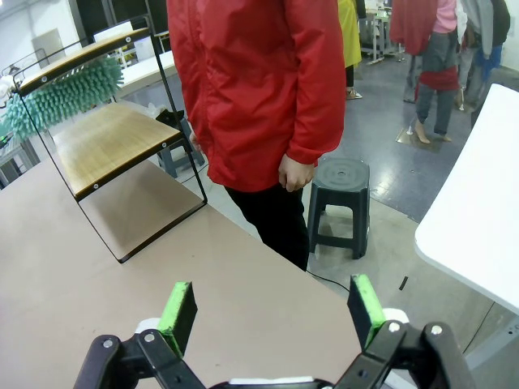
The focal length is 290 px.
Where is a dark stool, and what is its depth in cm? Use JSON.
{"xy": [341, 182], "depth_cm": 127.2}
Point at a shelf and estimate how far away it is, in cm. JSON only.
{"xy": [105, 138], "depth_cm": 51.8}
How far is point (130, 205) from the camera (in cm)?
60.9
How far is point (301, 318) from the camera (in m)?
0.36
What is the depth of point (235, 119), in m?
0.61
